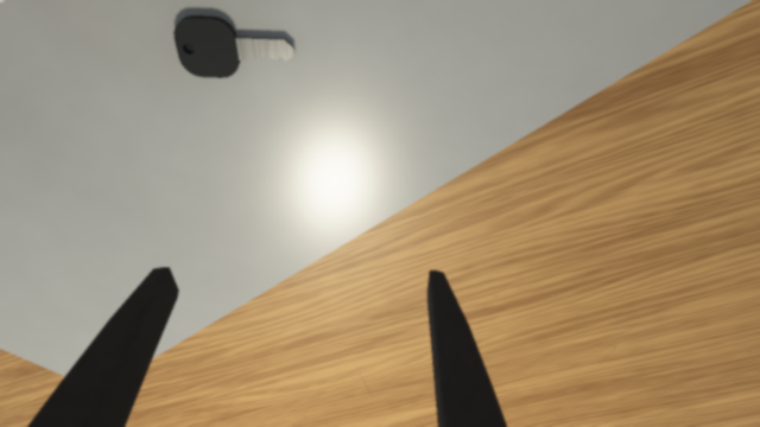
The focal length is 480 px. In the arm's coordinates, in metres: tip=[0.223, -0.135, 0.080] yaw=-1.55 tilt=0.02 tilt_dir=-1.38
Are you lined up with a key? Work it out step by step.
Key: at (222, 46)
Spot straight below the gripper: (326, 104)
Gap right in the image ~ -0.036 m
Gap up in the image ~ 0.024 m
Image right, in the arm's axes = (cos(yaw), sin(yaw)) = (cos(-1.55), sin(-1.55)) = (0.021, -1.000)
Image up, in the arm's axes = (-sin(yaw), cos(yaw)) = (1.000, 0.021)
Move = gap right * image right + gap up * image up = -0.036 * (0.021, -1.000) + 0.024 * (1.000, 0.021) = (0.023, 0.037) m
Target = tip + move = (0.223, -0.135) + (0.023, 0.037) = (0.246, -0.098) m
Distance to move = sqrt(0.023**2 + 0.037**2) = 0.044 m
Lined up (within 0.02 m)? 0.044 >= 0.02, so no
